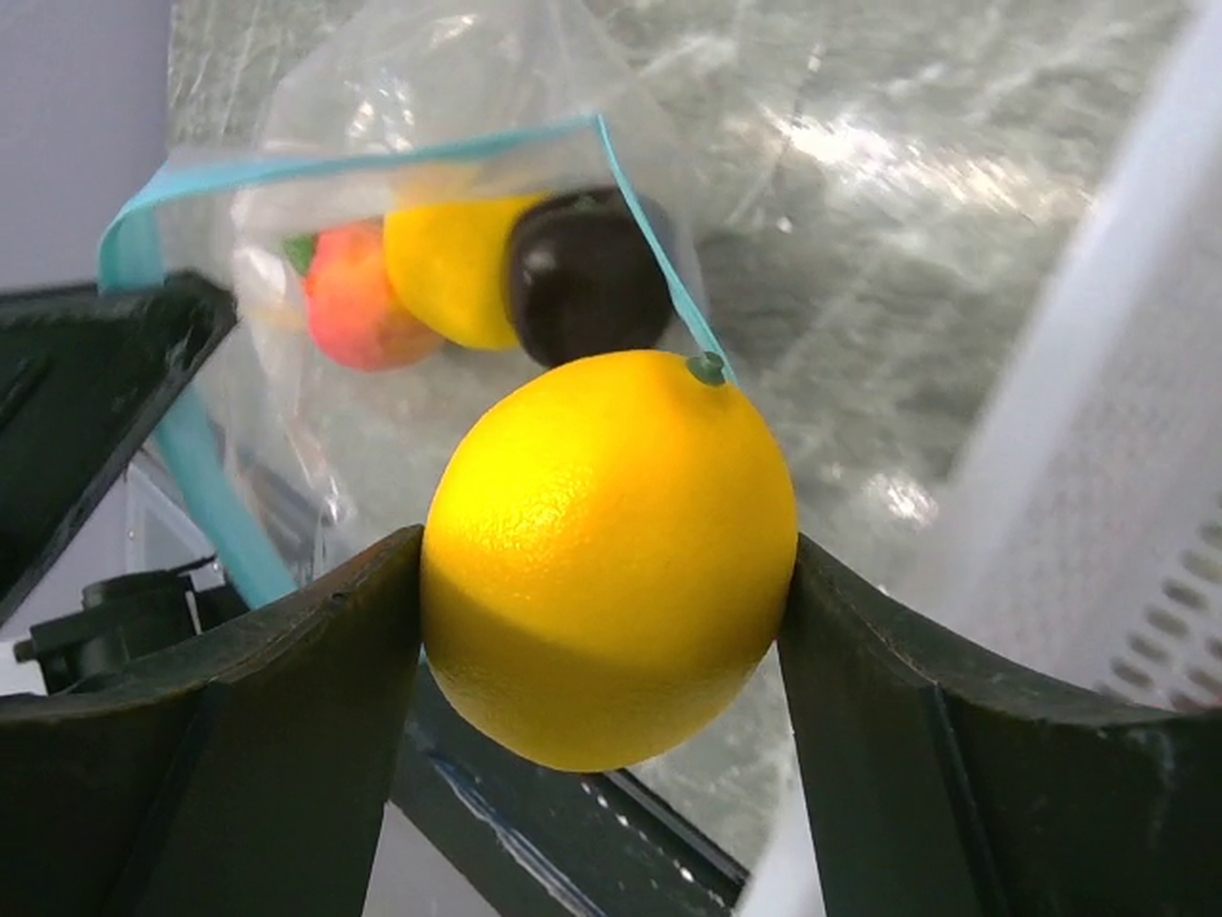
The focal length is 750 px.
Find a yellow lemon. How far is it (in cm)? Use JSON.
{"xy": [613, 526], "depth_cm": 11.1}
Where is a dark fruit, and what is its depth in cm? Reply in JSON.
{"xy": [587, 291], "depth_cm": 23.9}
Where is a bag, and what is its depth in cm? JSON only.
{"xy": [451, 220], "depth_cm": 27.1}
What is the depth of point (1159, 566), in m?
0.211
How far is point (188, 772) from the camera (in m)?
0.068
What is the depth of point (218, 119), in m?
0.506
